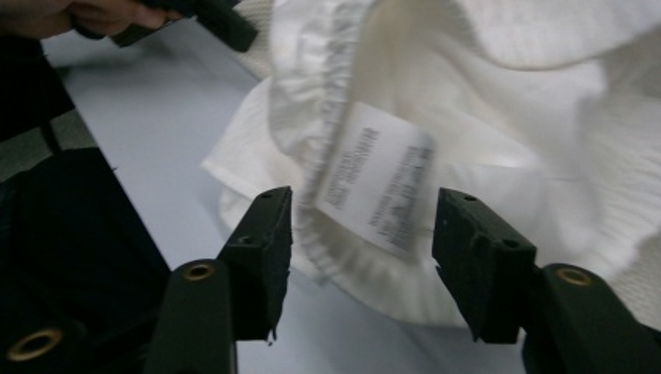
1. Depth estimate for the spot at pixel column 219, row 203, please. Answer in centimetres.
The depth is 21.2 centimetres.
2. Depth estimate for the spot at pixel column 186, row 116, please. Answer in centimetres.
The depth is 26.3 centimetres.
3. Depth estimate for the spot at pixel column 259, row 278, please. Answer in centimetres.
The depth is 6.9 centimetres.
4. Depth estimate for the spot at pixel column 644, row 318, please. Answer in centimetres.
The depth is 14.1 centimetres.
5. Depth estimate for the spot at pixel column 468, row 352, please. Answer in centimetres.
The depth is 14.9 centimetres.
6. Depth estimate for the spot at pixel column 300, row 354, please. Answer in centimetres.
The depth is 15.6 centimetres.
